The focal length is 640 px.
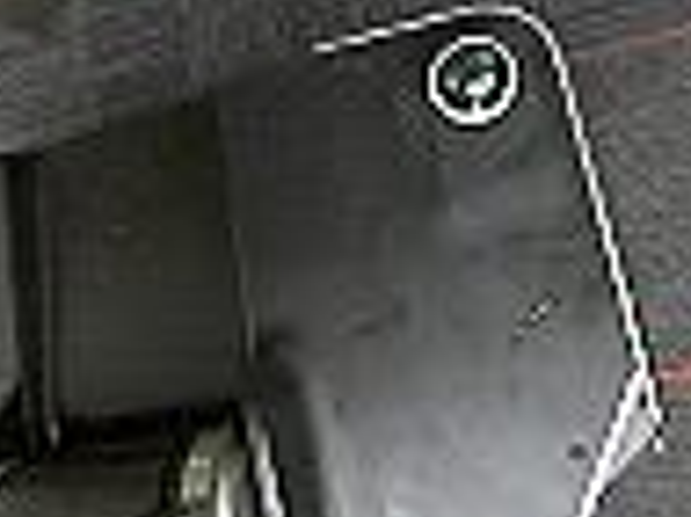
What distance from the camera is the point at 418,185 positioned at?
411 millimetres

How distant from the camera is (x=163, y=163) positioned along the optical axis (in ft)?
1.636

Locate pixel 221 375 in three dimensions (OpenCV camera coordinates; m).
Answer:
(-0.089, 0.083, 0.446)

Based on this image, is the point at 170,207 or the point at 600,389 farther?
the point at 170,207

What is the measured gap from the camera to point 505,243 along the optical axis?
395 mm

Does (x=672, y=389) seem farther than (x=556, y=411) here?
Yes

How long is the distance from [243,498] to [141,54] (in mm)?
581

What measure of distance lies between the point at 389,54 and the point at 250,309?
0.628ft

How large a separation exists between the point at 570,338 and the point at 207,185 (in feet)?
0.912

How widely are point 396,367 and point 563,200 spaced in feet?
0.463

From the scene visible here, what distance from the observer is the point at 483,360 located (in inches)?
15.30

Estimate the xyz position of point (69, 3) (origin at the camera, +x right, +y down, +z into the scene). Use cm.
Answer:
(-34.2, -31.5, 76.9)

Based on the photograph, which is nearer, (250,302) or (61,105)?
(250,302)

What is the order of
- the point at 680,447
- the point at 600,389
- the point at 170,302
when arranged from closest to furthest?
1. the point at 600,389
2. the point at 170,302
3. the point at 680,447

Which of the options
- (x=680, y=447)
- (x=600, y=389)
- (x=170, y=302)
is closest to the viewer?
(x=600, y=389)

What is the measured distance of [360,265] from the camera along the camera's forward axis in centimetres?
41.1

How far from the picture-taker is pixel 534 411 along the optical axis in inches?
14.97

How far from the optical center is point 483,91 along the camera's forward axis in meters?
0.404

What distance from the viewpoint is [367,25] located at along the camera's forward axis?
70.7 cm

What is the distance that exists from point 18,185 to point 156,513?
31.2 cm

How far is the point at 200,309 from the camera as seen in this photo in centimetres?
46.0

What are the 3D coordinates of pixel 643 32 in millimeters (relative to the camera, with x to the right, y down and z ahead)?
(290, -221, 659)

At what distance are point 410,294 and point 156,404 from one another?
0.203 meters
